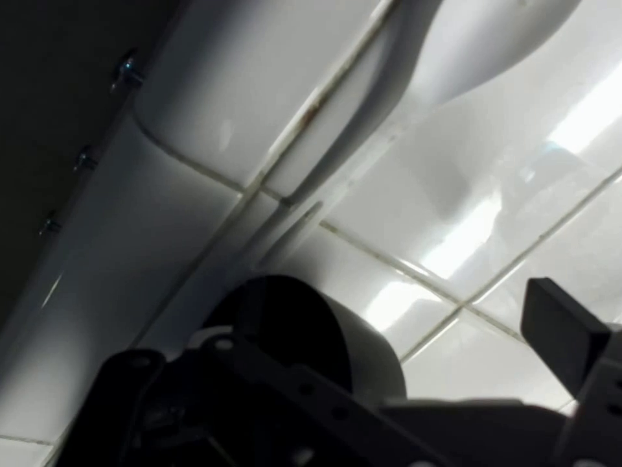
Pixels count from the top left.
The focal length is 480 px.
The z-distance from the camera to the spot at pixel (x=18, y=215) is 118 cm.
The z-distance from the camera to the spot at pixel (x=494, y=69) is 14 cm.
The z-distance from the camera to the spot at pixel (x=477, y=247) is 18 cm.
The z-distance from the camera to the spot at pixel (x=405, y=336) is 21 cm.
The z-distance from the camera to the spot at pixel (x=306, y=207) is 16 cm.
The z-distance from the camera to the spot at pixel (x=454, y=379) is 23 cm.
